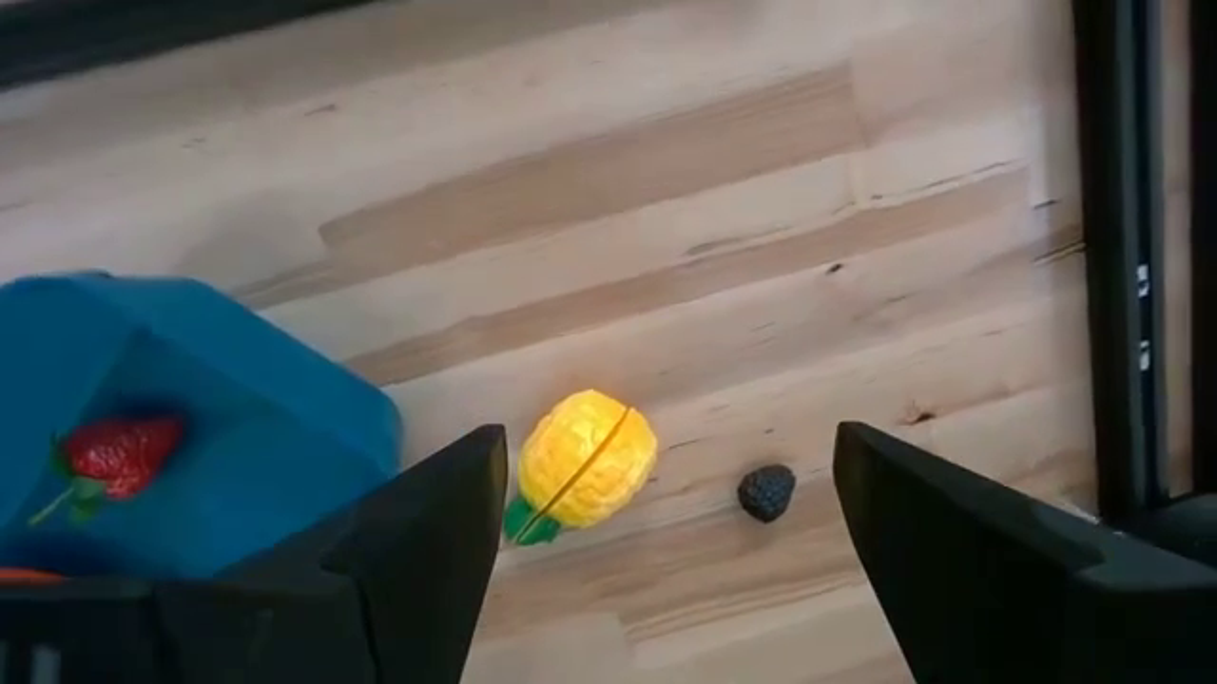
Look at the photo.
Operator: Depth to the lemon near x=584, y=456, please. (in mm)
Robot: 232 mm from the camera.
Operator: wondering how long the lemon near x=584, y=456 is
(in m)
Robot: Around 0.077 m long.
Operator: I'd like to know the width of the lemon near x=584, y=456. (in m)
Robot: Best guess: 0.046 m.
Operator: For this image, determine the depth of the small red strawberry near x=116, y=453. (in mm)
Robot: I'd say 224 mm.
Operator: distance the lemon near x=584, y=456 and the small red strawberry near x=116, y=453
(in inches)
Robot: The distance is about 6.8 in.
